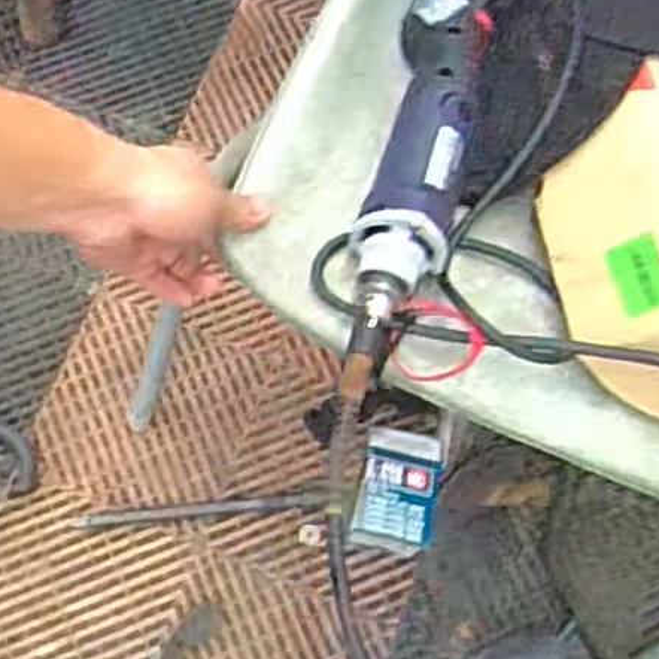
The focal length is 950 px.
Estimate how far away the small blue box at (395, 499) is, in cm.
88.9
